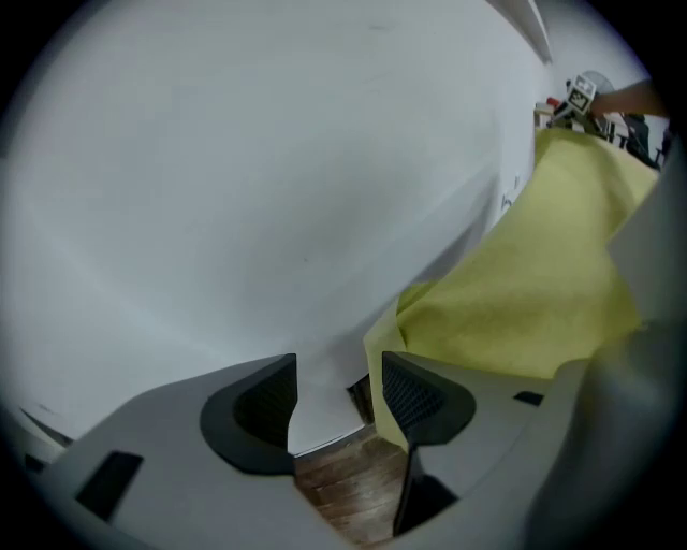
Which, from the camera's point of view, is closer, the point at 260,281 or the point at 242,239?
the point at 242,239

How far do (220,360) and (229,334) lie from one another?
2.89 inches

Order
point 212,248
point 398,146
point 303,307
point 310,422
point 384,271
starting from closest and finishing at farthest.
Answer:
point 212,248
point 398,146
point 303,307
point 384,271
point 310,422

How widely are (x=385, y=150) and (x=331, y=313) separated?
13.52 inches

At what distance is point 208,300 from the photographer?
0.22 m

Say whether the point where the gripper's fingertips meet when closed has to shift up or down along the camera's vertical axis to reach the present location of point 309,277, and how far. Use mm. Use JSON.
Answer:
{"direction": "up", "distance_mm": 50}

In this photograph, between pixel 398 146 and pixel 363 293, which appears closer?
pixel 398 146

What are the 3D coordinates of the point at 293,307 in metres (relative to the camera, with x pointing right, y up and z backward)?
(-0.096, -0.065, -0.316)

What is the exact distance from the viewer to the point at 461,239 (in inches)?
19.67

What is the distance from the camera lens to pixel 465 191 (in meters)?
0.38

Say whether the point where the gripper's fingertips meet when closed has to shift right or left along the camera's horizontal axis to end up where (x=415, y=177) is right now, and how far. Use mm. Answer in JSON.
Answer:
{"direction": "right", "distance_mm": 142}

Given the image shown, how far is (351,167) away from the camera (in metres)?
0.22

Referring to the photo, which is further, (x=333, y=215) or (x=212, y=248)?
(x=333, y=215)

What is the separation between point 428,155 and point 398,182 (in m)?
0.10

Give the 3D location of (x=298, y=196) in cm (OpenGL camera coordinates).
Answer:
(-5.9, 11.1, -20.8)

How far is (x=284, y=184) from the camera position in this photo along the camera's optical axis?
0.19 metres

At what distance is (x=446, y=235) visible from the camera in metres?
0.44

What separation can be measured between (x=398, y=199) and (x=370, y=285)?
0.20 meters

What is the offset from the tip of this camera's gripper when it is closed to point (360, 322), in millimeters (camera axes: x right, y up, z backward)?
(45, -79, -329)

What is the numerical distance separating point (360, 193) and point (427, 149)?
0.600ft

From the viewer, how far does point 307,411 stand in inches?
18.59

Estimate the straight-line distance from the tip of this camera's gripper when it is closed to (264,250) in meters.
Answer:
0.19

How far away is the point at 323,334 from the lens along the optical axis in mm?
397

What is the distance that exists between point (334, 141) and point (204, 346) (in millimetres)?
415

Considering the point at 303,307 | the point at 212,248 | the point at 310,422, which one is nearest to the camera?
the point at 212,248

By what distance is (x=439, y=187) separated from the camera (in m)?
0.32

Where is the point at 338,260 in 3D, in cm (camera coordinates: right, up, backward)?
(-0.5, 2.9, -30.5)
